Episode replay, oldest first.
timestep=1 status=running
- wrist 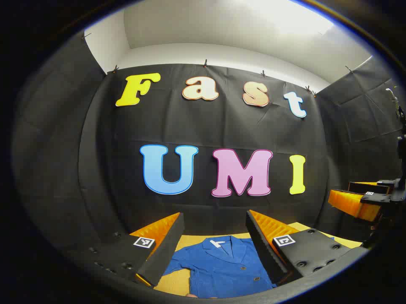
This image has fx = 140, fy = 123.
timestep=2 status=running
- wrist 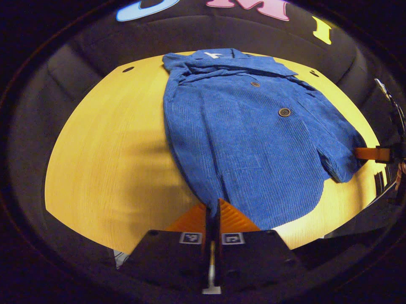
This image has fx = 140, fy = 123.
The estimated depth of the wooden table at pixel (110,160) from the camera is 184mm.
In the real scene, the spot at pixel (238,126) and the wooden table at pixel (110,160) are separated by 208mm, point to point.
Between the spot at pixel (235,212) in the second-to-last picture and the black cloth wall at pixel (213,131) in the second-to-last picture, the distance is 582mm.
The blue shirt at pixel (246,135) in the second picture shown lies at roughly 177mm from the camera.
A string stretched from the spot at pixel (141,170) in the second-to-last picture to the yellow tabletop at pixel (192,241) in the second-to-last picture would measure 587mm.
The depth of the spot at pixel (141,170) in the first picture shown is 760mm.
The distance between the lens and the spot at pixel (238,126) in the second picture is 184mm.
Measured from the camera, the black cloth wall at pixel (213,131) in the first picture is 786mm away.
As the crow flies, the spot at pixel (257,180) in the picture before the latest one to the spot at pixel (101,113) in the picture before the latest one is 1206mm.
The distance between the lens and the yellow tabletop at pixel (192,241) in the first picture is 653mm.
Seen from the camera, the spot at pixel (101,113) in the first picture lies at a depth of 753mm.
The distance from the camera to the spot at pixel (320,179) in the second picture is 121mm.
